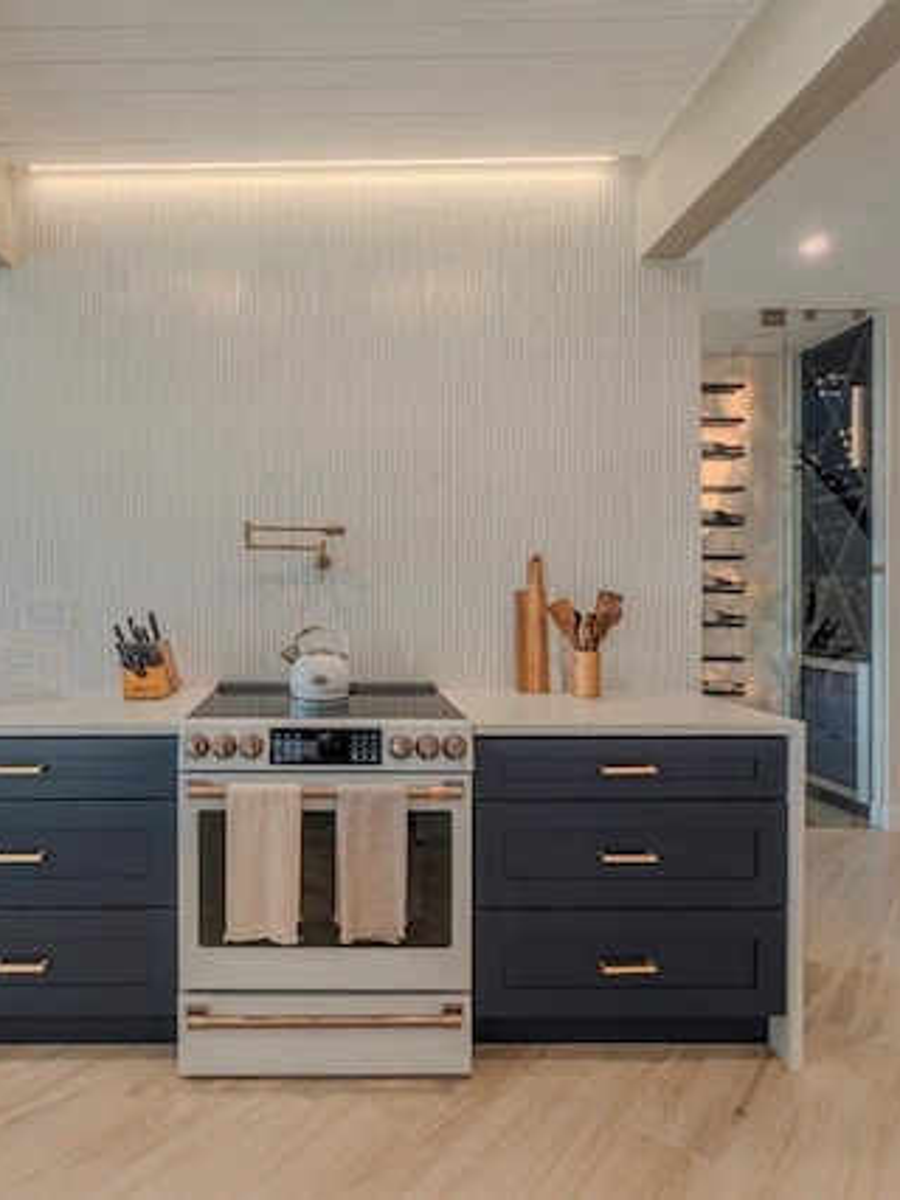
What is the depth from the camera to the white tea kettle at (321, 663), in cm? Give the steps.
Opposite edges: (316, 624), (316, 702)
Physical size across the view ≈ 21.8 cm
Apparent size = 702 − 624 = 78 px
Focal length ≈ 860 px
Distance = focal length × physical size / apparent size = 860 × 21.8 / 78 = 240.4 cm
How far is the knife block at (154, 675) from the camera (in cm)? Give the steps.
Opposite edges: (121, 685), (178, 667)
Physical size across the view ≈ 18.4 cm
Apparent size = √((178 − 121)² + (685 − 667)²) = 60 px
Distance = focal length × physical size / apparent size = 860 × 18.4 / 60 = 263.7 cm
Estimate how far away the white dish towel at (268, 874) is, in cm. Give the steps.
Opposite edges: (263, 782), (263, 942)
Physical size across the view ≈ 39.0 cm
Apparent size = 942 − 782 = 160 px
Distance = focal length × physical size / apparent size = 860 × 39.0 / 160 = 209.6 cm
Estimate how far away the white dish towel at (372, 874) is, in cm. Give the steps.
Opposite edges: (371, 783), (371, 943)
Physical size across the view ≈ 39.1 cm
Apparent size = 943 − 783 = 160 px
Distance = focal length × physical size / apparent size = 860 × 39.1 / 160 = 210.2 cm
